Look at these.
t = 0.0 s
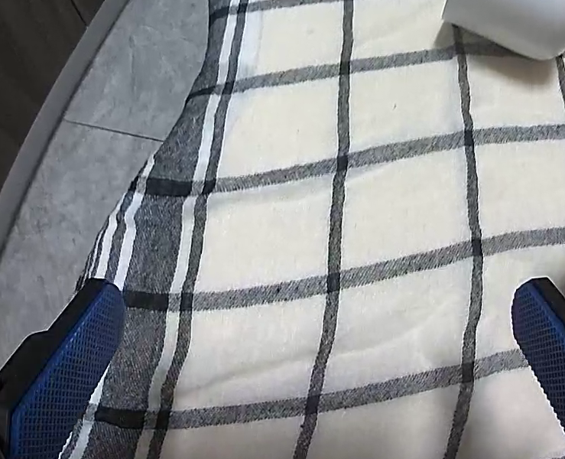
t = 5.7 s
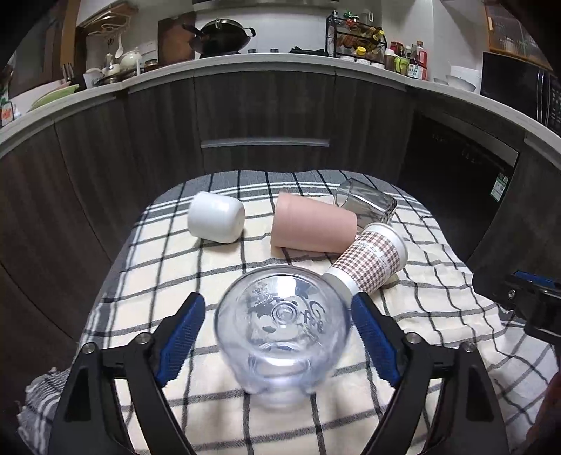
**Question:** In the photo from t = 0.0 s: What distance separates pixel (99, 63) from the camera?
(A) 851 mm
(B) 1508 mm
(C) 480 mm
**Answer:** (A) 851 mm

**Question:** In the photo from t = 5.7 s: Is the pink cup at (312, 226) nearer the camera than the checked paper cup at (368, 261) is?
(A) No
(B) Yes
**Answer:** (A) No

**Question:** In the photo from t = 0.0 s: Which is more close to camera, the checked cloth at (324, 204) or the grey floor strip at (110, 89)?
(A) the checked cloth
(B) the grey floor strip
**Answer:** (A) the checked cloth

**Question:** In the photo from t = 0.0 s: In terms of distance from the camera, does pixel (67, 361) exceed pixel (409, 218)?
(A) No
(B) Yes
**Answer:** (A) No

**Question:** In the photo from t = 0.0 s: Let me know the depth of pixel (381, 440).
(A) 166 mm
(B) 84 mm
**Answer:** (A) 166 mm

